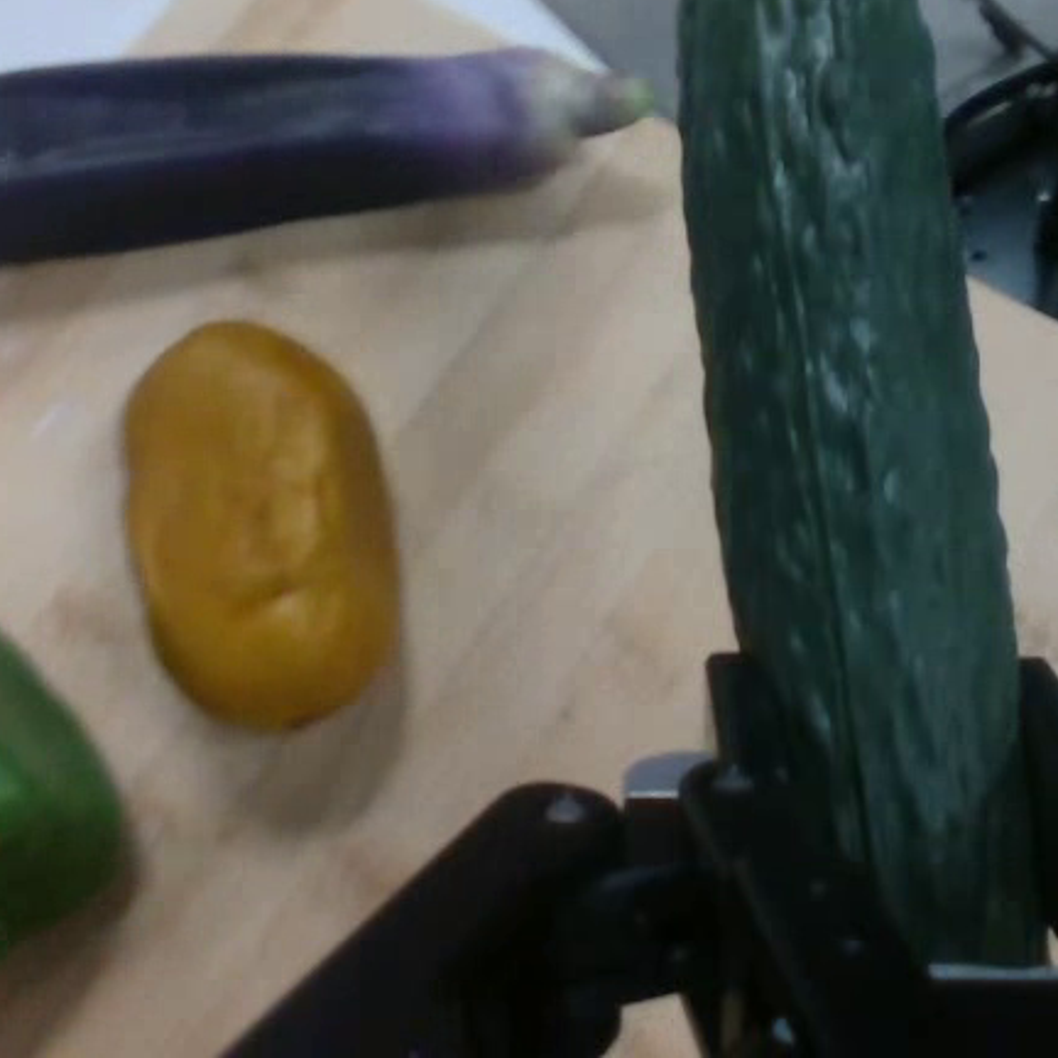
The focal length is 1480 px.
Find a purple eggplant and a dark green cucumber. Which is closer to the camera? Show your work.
Purple eggplant: at (99, 157), depth: about 35.7 cm
Dark green cucumber: at (855, 476), depth: about 15.5 cm
Compare the depths: 15.5 < 35.7
Answer: dark green cucumber
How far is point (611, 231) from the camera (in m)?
0.378
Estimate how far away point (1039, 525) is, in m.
0.337
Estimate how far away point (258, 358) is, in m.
0.312
